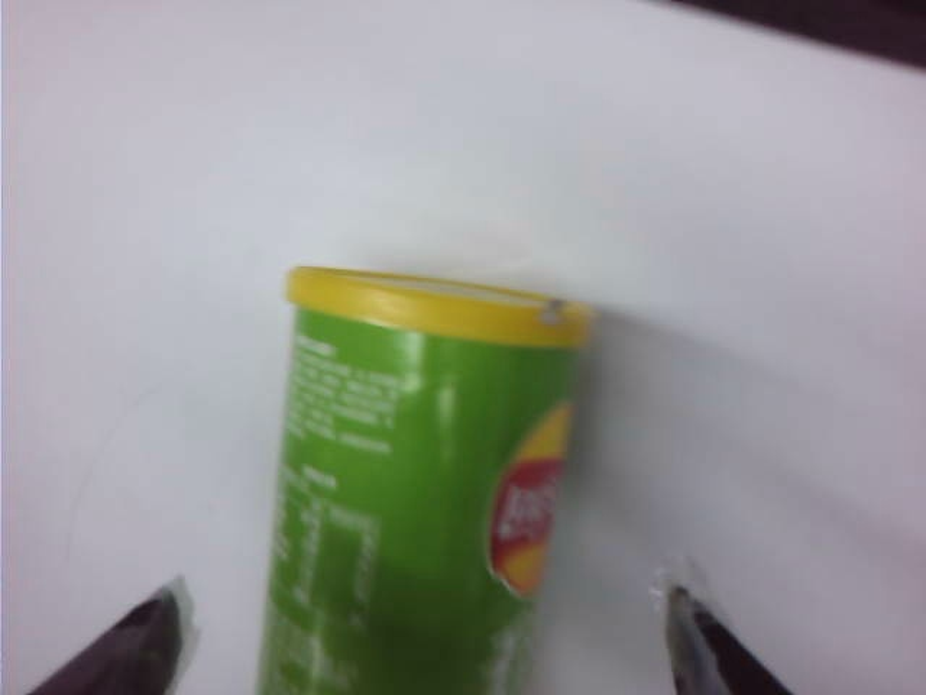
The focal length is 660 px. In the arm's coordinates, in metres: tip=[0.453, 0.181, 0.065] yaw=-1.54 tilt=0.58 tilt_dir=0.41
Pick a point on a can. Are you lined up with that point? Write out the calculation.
Can: at (413, 494)
Spot straight below the gripper: (464, 538)
Offset right in the picture ≈ -0.010 m
Offset up in the picture ≈ 0.009 m
Picture right, in the arm's axes = (cos(yaw), sin(yaw)) = (cos(-1.54), sin(-1.54)) = (0.031, -1.000)
Picture up, in the arm's axes = (-sin(yaw), cos(yaw)) = (1.000, 0.031)
Move = offset right × picture right + offset up × picture up = -0.010 × (0.031, -1.000) + 0.009 × (1.000, 0.031) = (0.009, 0.010) m
Goal = tip + move = (0.453, 0.181) + (0.009, 0.010) = (0.462, 0.191) m
Length of the move = √(0.009² + 0.010²) = 0.013 m
Lined up (within 0.02 m)? 0.013 < 0.02, so yes
